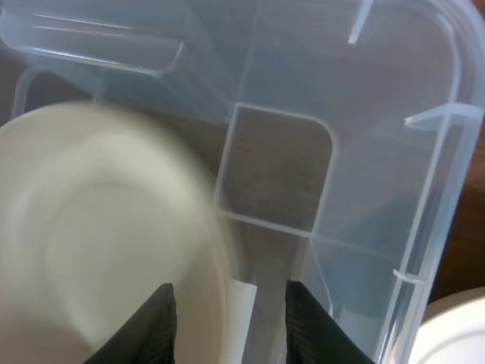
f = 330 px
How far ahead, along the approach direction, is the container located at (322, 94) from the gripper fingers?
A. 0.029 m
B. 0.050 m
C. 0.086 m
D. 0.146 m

D. 0.146 m

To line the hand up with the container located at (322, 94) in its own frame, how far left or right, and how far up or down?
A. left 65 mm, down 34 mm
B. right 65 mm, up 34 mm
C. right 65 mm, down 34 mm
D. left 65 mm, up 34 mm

B. right 65 mm, up 34 mm

